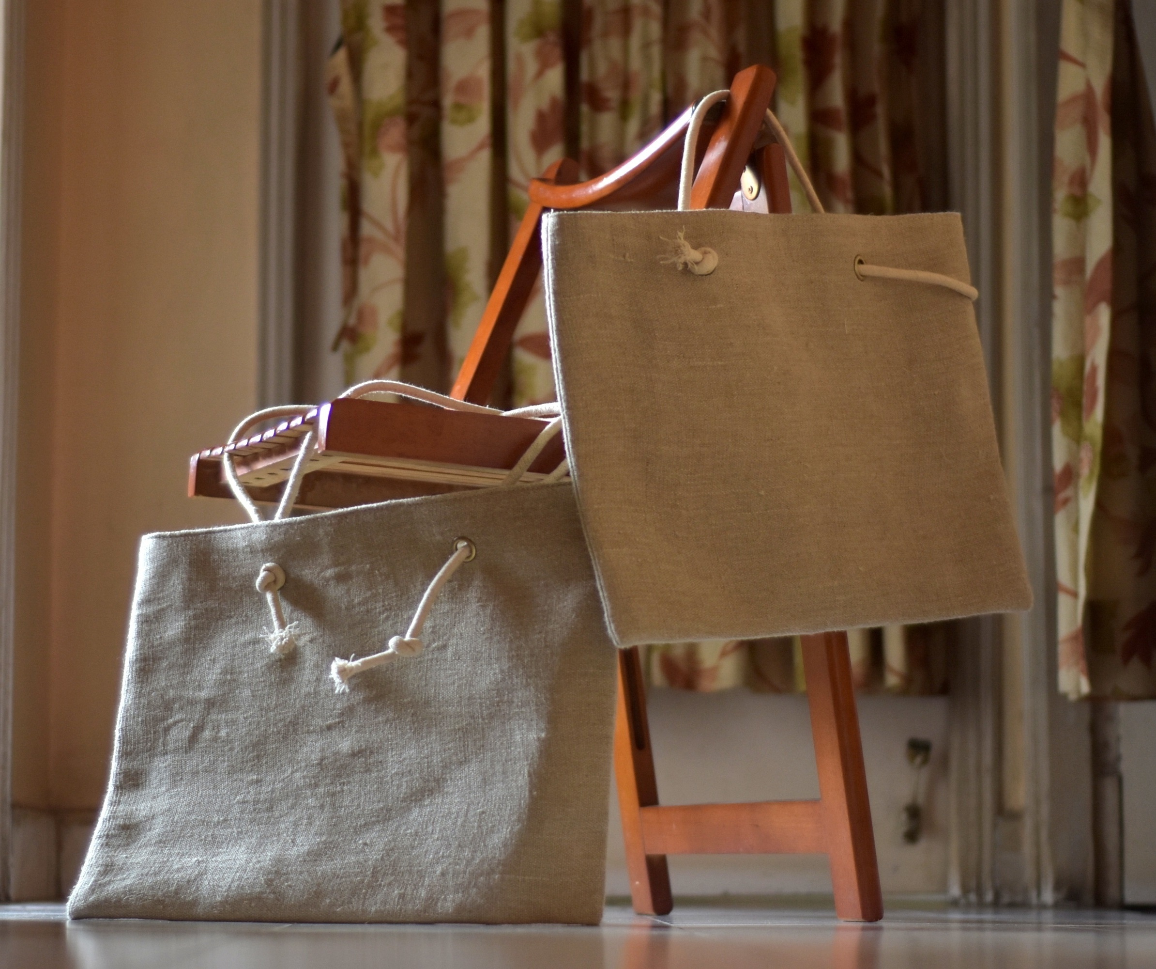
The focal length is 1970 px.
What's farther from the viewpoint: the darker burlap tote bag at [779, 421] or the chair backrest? The chair backrest.
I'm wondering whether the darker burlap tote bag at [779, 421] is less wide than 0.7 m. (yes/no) Yes.
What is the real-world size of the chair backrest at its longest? 0.44 m.
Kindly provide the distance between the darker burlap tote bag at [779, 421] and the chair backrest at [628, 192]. 0.46 m.
